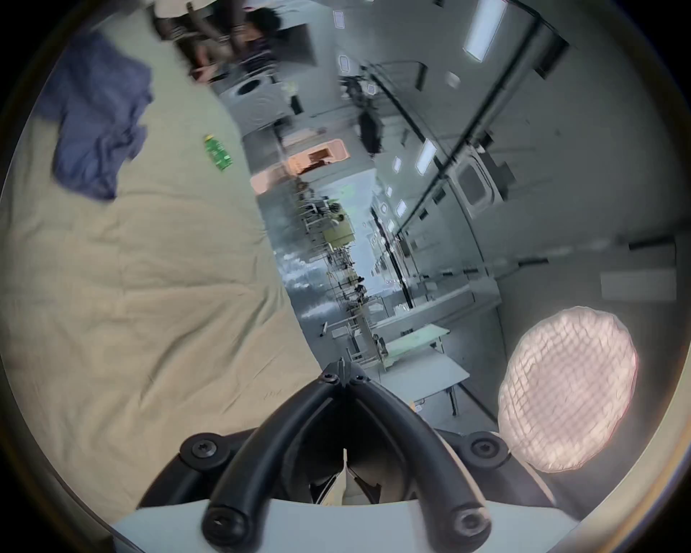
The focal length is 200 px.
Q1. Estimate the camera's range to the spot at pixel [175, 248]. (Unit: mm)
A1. 319 mm

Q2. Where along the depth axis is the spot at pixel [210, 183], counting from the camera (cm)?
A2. 48.9 cm

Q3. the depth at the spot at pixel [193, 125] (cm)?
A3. 38.6 cm

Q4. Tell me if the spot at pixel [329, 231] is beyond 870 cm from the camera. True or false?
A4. False

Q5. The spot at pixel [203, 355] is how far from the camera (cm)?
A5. 32.4 cm

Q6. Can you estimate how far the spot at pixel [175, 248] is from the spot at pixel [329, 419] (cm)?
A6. 43.4 cm

